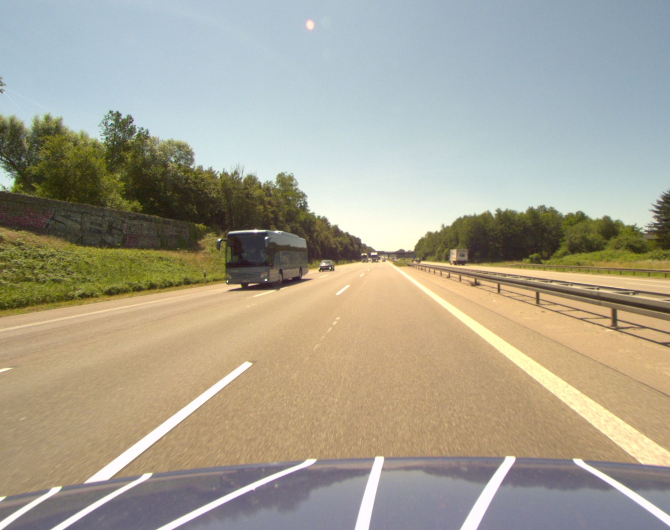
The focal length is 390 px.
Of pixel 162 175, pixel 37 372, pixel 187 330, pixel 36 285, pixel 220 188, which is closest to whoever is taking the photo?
pixel 37 372

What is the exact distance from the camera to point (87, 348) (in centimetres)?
857

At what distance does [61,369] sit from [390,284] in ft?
58.1

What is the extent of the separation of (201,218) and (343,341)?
175ft

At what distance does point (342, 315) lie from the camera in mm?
11455

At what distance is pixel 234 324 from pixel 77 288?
14.1 meters

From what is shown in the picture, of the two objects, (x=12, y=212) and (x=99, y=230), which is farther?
(x=99, y=230)

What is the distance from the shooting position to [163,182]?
53981 mm

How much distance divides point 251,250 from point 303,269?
7524 millimetres

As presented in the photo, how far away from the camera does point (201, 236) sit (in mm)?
49134

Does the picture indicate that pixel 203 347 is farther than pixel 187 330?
No

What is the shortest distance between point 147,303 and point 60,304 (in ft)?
12.3

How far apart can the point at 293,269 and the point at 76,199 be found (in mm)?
19558

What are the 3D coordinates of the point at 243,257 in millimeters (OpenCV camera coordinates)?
(-5322, -465, 24181)

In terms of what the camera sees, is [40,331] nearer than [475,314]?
No

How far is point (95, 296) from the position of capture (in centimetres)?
2082

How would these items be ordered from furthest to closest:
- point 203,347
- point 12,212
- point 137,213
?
point 137,213, point 12,212, point 203,347

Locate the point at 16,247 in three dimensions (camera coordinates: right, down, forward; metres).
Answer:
(-16.57, -0.90, 22.65)

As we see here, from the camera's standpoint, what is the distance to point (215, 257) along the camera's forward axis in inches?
1717

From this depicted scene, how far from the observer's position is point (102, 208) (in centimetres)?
3205

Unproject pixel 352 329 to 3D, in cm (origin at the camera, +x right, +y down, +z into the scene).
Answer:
(47, 151, 912)

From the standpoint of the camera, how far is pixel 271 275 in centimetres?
2309

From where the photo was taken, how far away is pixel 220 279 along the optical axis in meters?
35.7
